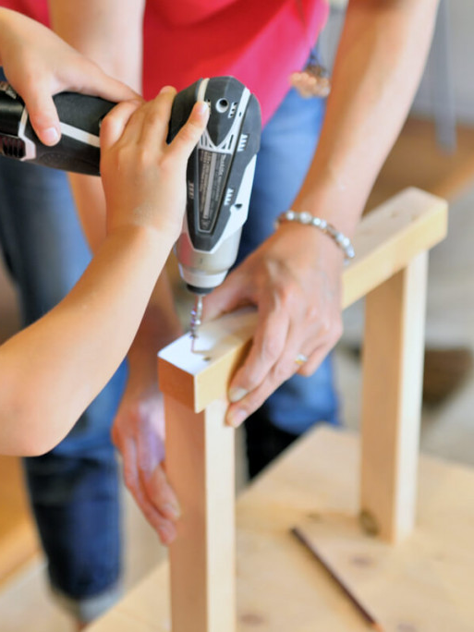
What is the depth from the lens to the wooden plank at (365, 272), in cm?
85.7
